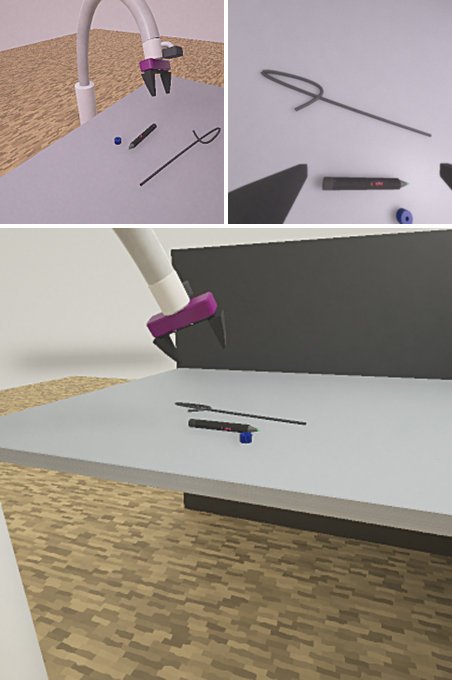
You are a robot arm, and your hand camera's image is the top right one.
**Would the gear remain out ahead of the end effector after it moves 17 centimeters forward?
(A) Yes
(B) No**
B

**Is it a move to the right to line the TCP up with the gear?
(A) No
(B) Yes**
B

**Along the tool's up/down axis, how far is the marker from the gripper's pointing line?
(A) down: 7.4 centimeters
(B) up: 7.4 centimeters**
A

**With 5.4 centimeters more along my pointing direction, would I still be short of the marker?
(A) No
(B) Yes**
B

**In the tool frame, what's the up-or-down component of the offset to the gear from the tool axis?
(A) up: 12.7 centimeters
(B) down: 12.7 centimeters**
B

